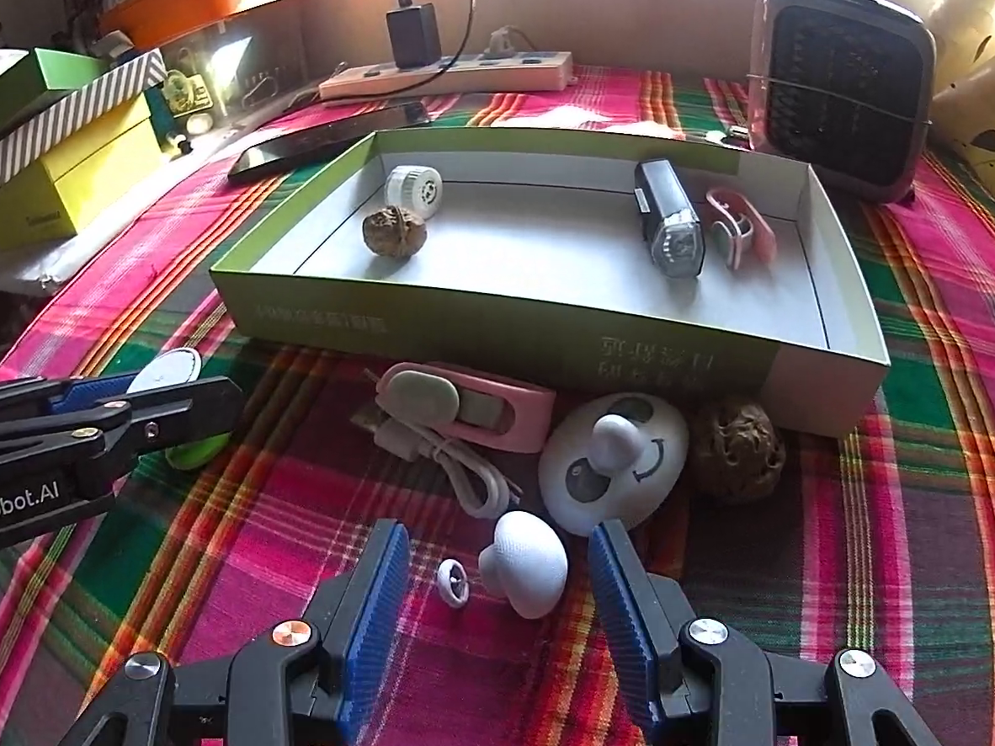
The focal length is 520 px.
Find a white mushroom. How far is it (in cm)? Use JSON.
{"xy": [527, 562], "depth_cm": 11.0}
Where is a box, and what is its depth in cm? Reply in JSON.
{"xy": [818, 309], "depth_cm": 18.3}
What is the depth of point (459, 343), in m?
0.17
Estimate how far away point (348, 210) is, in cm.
26.2
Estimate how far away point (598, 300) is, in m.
0.20
